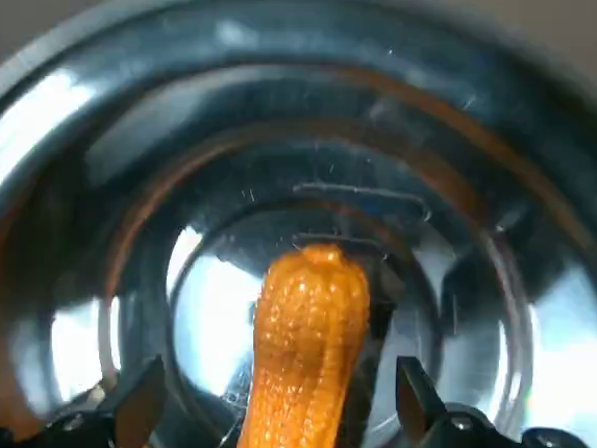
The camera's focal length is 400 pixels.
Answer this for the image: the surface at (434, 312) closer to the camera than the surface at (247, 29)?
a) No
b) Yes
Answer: a
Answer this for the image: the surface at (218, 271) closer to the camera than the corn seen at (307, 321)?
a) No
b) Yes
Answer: a
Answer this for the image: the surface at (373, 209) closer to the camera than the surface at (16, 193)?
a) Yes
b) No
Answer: b
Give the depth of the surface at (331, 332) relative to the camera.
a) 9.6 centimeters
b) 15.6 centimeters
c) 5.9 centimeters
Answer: b
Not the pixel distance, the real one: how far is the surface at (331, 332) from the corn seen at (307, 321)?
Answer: 1.1 centimeters.
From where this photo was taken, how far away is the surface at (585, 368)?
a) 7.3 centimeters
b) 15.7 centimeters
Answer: b
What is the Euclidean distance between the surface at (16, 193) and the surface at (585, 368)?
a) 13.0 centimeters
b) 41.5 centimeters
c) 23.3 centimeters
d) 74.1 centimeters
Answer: c
